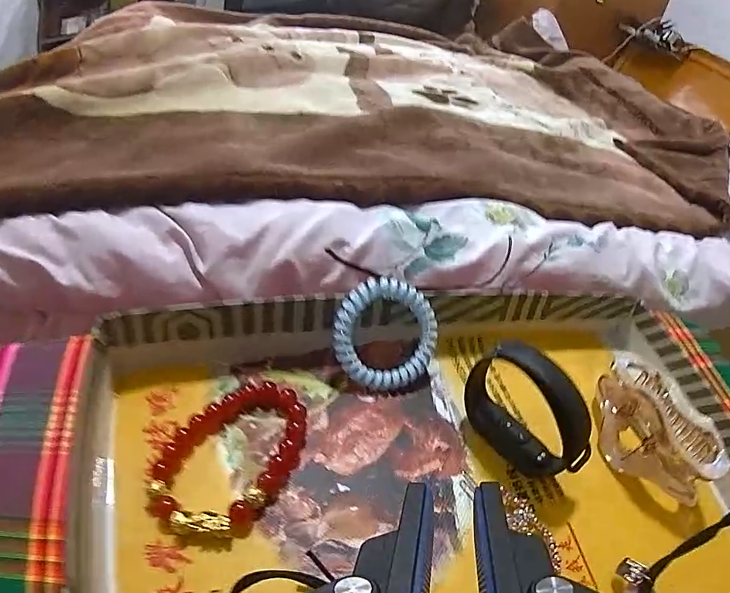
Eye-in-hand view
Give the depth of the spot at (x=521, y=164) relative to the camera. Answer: Roughly 699 mm
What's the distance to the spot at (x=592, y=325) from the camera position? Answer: Roughly 288 mm
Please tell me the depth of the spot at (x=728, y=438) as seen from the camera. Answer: Roughly 206 mm
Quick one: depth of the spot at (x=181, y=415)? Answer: Roughly 205 mm
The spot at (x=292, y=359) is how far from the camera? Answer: Roughly 241 mm
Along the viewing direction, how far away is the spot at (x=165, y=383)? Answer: Roughly 218 mm
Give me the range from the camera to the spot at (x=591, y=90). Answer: Roughly 1281 mm
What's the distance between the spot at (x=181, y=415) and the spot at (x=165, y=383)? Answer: Roughly 22 mm
